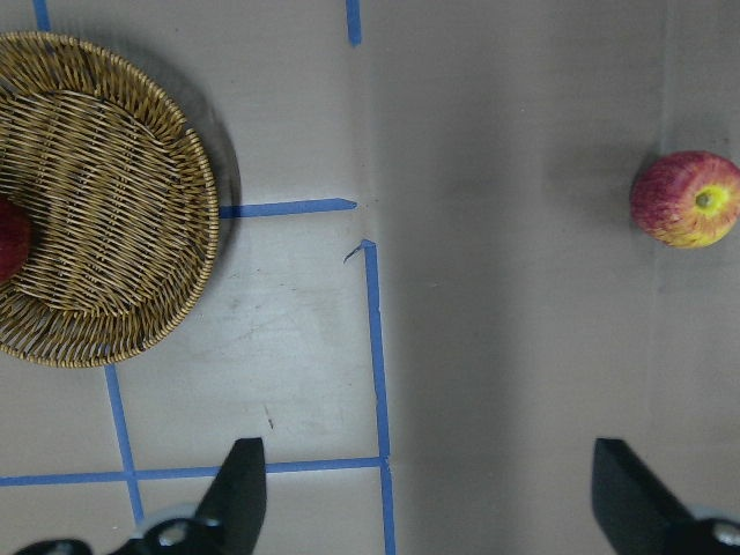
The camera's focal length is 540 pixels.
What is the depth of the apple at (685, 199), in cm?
39.4
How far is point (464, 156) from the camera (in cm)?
43.3
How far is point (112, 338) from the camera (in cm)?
44.6
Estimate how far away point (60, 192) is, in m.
0.434
